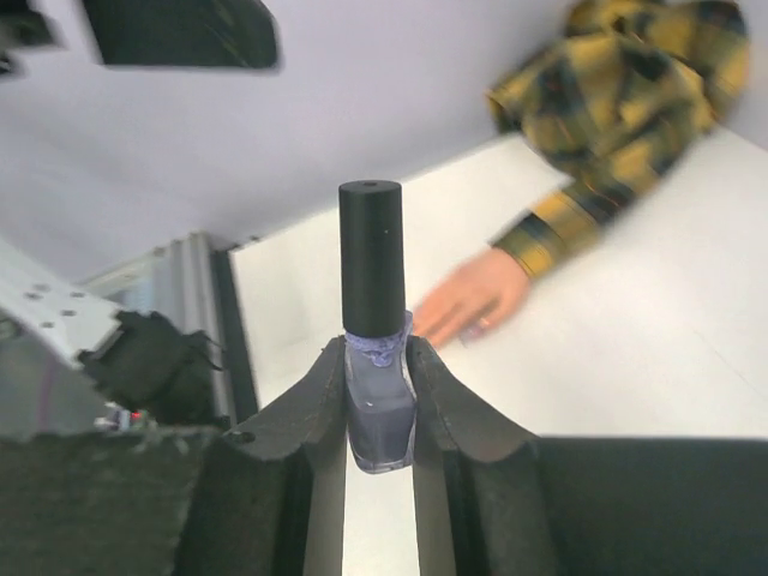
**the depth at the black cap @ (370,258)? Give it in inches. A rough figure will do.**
About 4 in.

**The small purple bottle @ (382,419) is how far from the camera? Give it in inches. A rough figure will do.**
4 in, roughly.

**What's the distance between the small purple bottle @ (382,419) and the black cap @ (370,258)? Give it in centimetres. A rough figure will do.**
Just about 4 cm.

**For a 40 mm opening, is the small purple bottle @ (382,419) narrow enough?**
yes

